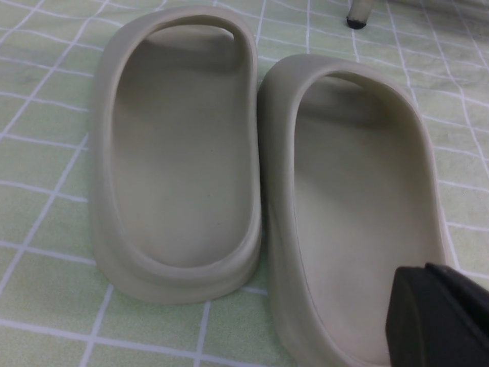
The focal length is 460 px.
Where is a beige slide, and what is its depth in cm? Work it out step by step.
Position in the image: (175, 197)
Edge pixels: (91, 157), (258, 152)
Span in the image = √((258 - 91)² + (157 - 152)²) = 167 px
Actual span ≈ 9.1 cm
Distance from the camera = focal length · actual span / span in the image = 460 · 9.1 / 167 = 25.1 cm
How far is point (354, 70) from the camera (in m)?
0.252
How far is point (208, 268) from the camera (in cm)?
21.2
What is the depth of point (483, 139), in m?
0.381
